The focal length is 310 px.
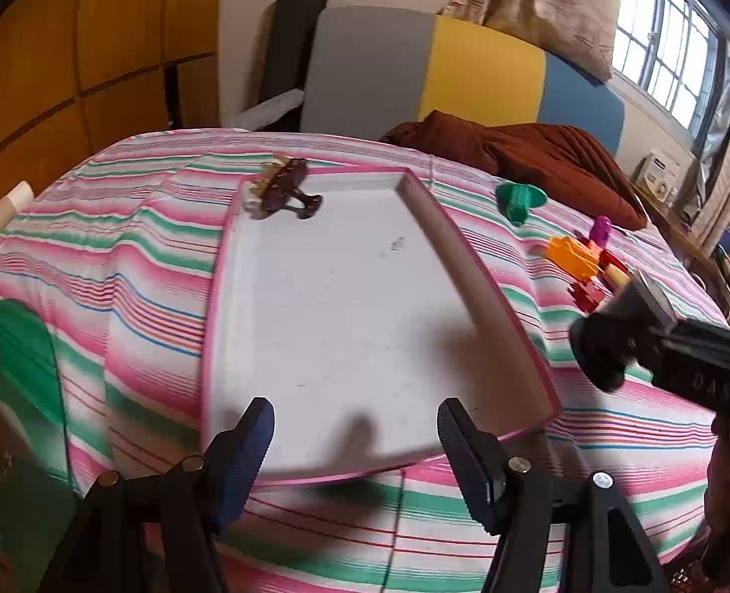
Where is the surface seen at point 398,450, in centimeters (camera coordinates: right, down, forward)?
(1.9, 8.2, 15.0)

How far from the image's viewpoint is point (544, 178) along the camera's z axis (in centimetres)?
43.1

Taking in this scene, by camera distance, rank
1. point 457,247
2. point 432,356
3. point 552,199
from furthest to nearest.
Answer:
point 552,199 > point 457,247 > point 432,356

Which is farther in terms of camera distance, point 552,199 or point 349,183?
point 552,199

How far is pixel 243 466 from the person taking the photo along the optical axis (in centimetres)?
7.5

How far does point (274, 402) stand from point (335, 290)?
9.5 cm

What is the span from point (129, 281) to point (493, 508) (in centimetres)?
27.1

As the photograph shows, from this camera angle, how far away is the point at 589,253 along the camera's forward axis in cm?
30.2

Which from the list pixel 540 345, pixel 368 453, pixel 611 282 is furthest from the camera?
pixel 611 282

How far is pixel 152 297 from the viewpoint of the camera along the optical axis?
0.20 meters

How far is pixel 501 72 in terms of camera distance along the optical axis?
0.71m

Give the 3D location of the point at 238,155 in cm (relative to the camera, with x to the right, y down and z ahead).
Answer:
(-18.2, -21.0, 39.5)

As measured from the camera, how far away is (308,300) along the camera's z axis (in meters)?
0.22

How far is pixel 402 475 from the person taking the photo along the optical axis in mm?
140

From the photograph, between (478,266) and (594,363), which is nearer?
(594,363)

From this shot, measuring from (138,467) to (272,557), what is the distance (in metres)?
0.09

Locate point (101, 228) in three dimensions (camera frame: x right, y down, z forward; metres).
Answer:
(-0.313, -0.090, 0.264)

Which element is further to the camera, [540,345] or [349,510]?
[540,345]

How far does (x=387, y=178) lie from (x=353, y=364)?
0.23 m

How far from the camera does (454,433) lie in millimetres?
93

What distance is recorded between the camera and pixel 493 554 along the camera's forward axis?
109 millimetres

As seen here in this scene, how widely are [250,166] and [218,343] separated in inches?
11.62

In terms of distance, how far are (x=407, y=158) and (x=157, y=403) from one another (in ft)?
1.44
